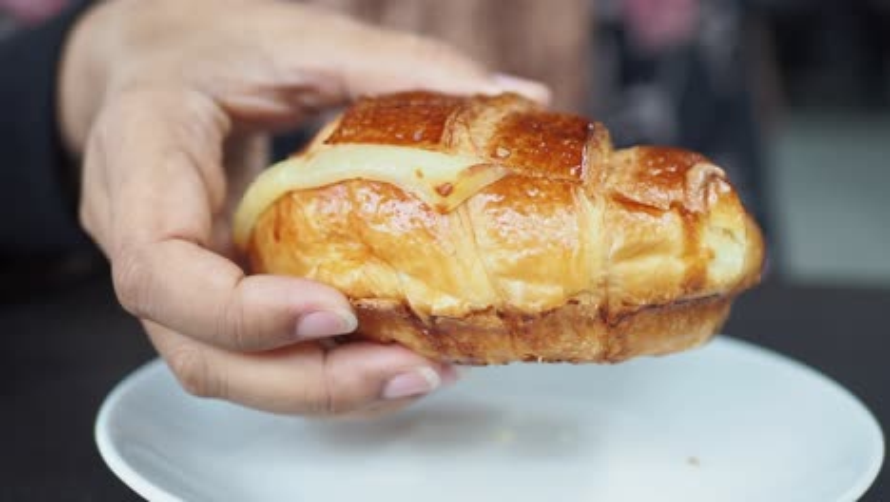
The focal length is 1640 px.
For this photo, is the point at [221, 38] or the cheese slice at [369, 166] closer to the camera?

The nearer one is the cheese slice at [369, 166].

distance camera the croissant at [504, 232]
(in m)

I'd estimate 0.338 meters.

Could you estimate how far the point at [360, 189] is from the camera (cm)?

Roughly 35.2 centimeters.

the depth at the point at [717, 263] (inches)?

Maybe 13.6 inches.

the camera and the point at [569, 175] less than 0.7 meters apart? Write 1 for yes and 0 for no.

1

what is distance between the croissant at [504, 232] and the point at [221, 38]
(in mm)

My estimate is 115 millimeters.

